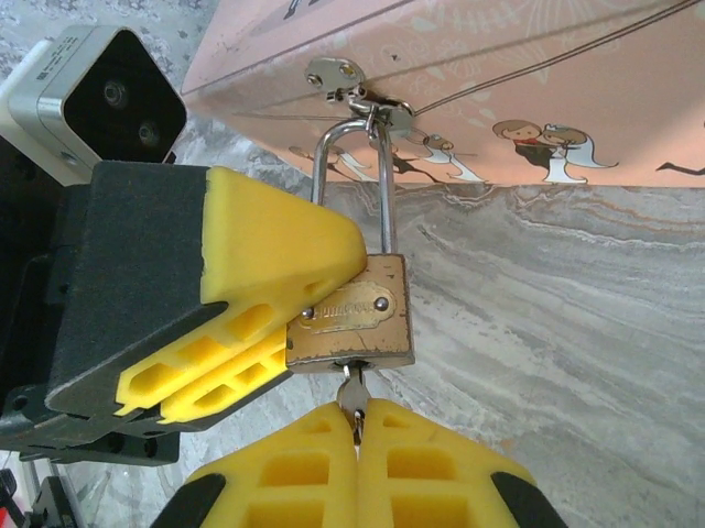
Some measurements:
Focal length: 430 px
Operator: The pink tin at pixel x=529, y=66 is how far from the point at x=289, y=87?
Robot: 7.9 centimeters
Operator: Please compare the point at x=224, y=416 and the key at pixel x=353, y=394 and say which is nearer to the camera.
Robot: the key at pixel x=353, y=394
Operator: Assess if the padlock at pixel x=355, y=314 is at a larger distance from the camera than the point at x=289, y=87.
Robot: no
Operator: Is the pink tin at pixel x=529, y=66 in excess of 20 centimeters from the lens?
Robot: no
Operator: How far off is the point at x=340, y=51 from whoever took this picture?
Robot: 11.4 centimeters
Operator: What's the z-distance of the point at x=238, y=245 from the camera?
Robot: 8.7 centimeters
